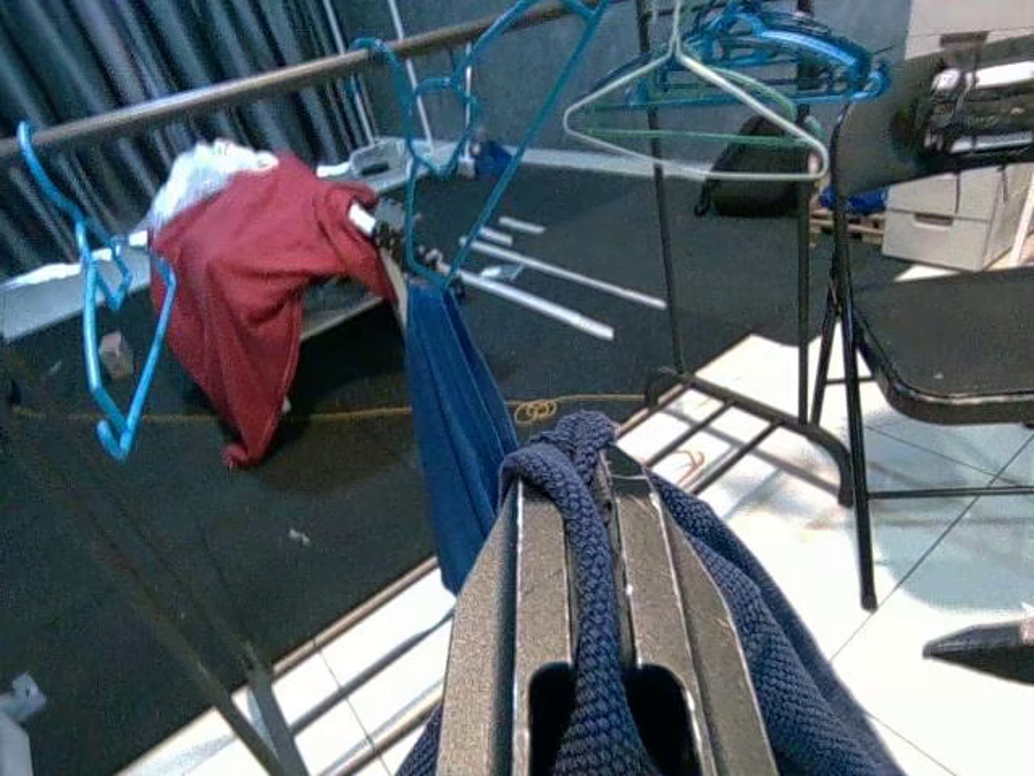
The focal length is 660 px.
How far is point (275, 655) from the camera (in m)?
1.178
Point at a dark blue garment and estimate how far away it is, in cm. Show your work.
Location: (461, 419)
Opposite edges: (418, 440), (511, 423)
Apparent span = √((511 - 418)² + (440 - 423)²) = 95 px
Actual span ≈ 10.8 cm
Distance = focal length × actual span / apparent span = 660 × 10.8 / 95 = 75.0 cm
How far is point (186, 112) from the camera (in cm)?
55.2
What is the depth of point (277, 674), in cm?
113.3
